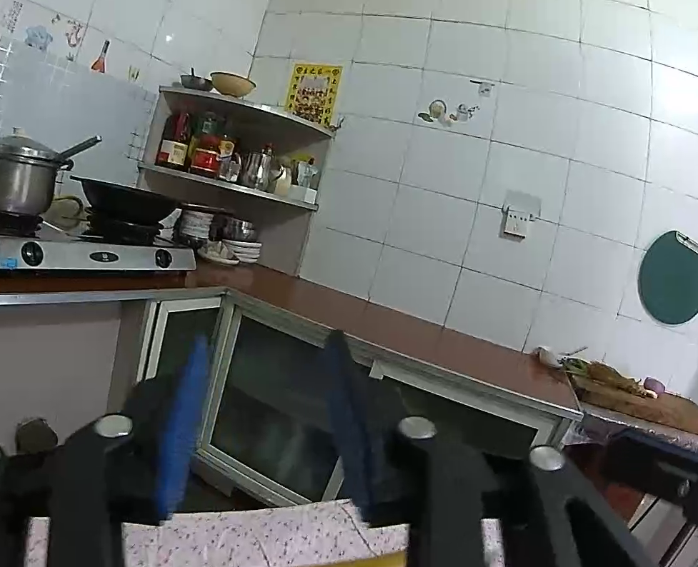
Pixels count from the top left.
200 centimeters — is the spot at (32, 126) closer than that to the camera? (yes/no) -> Yes
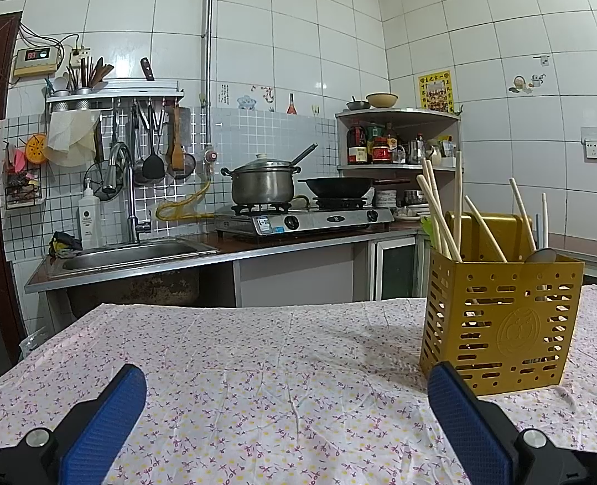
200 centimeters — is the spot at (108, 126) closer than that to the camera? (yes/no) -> Yes
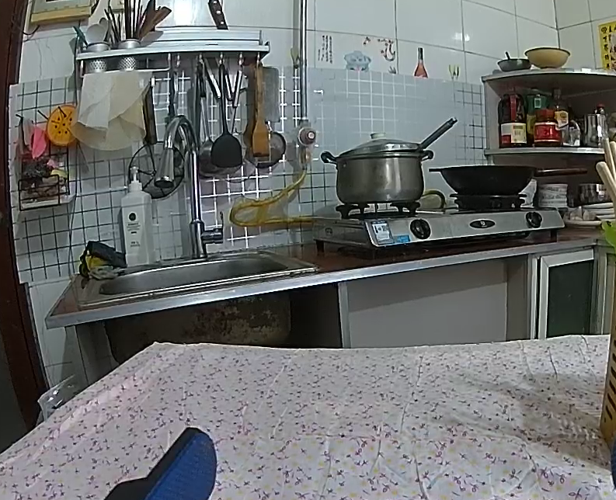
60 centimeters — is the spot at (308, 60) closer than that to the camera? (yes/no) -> No
